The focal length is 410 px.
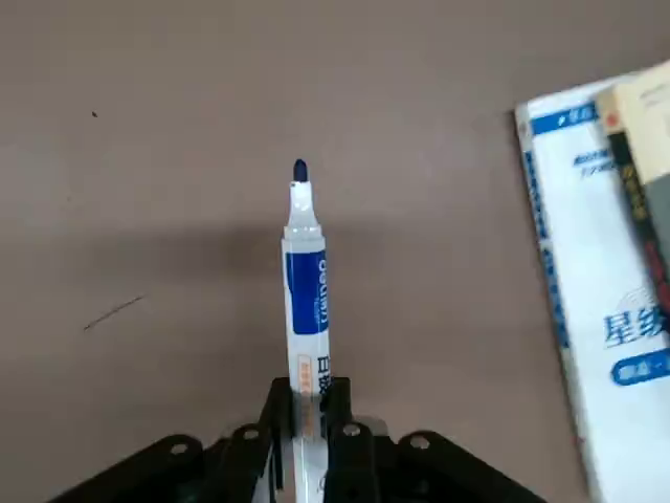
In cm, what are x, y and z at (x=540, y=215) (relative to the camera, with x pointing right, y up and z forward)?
(11.2, 2.1, 22.0)

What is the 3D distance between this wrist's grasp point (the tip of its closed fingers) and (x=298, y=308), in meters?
0.048

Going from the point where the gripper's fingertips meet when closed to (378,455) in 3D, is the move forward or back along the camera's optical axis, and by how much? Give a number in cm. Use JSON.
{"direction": "back", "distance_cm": 5.2}

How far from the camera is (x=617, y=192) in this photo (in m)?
0.211

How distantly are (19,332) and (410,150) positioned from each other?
252mm

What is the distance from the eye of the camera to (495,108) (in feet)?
0.721

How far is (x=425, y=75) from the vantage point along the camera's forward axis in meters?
0.218

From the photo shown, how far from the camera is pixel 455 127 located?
8.71 inches

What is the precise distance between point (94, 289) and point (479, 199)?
227mm

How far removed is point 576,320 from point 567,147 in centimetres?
9.3

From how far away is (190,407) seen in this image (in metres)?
0.242

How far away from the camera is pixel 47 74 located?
0.728 feet

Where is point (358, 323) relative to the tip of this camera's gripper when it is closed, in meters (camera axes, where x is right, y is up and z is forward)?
(0.021, 0.014, 0.079)

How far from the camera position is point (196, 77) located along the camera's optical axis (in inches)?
8.69

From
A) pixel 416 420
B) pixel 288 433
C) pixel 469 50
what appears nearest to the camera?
pixel 288 433

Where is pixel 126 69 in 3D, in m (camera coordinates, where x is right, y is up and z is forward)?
(-0.115, 0.101, 0.221)

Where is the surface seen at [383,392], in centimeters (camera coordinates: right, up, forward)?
(2.8, -8.2, 23.9)

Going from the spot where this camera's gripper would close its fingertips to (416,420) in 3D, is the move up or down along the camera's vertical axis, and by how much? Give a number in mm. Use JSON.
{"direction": "down", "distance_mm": 45}

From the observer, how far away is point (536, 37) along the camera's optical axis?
215 mm

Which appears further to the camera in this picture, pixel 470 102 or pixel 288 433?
pixel 470 102

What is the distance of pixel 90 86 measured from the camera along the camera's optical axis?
0.729ft

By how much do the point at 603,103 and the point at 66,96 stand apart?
0.284 meters

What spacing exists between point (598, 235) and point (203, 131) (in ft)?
0.725

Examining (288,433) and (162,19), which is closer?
(288,433)

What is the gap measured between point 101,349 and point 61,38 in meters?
0.176

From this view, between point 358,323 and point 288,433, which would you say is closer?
point 288,433

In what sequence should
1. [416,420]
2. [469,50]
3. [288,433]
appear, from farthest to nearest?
[416,420] → [469,50] → [288,433]
